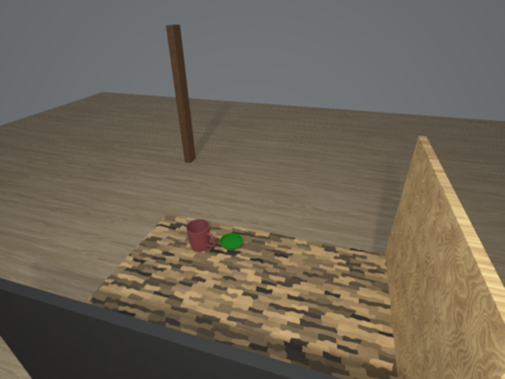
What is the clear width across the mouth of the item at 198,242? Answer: 0.078 m
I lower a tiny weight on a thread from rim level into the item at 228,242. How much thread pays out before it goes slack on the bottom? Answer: 0.011 m
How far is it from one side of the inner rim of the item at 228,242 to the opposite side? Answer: 0.083 m
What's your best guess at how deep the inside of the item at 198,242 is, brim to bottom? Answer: 0.088 m
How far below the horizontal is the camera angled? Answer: 31 degrees
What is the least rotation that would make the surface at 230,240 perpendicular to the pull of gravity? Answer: 1 degree
